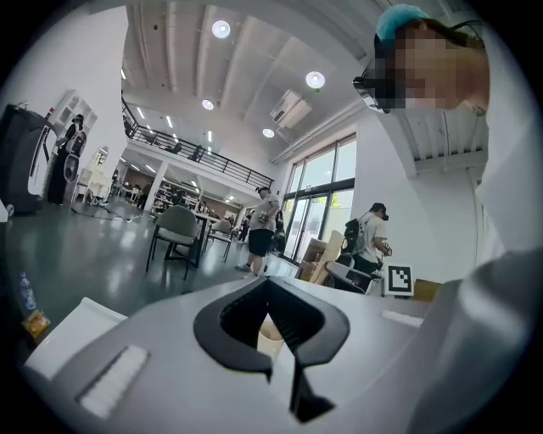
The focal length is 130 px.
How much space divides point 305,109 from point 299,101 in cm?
40.0

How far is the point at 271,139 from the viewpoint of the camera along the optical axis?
21.598 ft

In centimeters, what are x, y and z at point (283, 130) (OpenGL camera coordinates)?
(78.6, 405.1, -551.5)

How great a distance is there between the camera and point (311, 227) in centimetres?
406.4

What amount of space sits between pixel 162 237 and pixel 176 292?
1.981ft

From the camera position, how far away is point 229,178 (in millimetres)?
6109

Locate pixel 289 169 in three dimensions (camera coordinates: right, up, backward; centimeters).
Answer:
(114.1, 230.4, -632.4)

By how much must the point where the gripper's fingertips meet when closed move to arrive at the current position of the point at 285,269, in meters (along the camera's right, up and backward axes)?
(0.488, -1.460, -3.249)

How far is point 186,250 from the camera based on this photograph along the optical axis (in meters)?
2.05

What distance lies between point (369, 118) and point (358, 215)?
9.786ft

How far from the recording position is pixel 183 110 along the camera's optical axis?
5140mm

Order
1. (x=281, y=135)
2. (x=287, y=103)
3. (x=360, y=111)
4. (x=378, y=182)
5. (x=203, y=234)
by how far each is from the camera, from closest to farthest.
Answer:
(x=203, y=234) < (x=378, y=182) < (x=360, y=111) < (x=287, y=103) < (x=281, y=135)

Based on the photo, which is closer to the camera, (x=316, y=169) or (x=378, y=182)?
(x=378, y=182)

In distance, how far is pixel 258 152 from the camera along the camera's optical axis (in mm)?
7017

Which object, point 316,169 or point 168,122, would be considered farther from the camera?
point 168,122

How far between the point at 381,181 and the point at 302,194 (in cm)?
299.4

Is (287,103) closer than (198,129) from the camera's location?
Yes

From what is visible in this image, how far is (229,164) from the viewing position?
6309 mm

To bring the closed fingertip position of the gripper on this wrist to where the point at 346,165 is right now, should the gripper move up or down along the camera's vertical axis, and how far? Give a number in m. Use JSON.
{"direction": "up", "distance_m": 1.583}

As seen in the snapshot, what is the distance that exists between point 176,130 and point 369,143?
1018.7cm

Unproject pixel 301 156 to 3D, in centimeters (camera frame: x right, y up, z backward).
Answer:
(160.5, 275.2, -562.0)

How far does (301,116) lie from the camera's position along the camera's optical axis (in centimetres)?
421.1

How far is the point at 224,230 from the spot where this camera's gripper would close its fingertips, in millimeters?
2737

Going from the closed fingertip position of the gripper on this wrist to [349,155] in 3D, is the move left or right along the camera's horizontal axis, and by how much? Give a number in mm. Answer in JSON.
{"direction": "right", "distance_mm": 2613}

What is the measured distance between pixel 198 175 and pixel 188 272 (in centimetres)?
586.6

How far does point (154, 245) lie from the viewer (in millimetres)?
1270

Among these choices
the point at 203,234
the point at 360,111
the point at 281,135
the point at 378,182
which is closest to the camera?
the point at 203,234
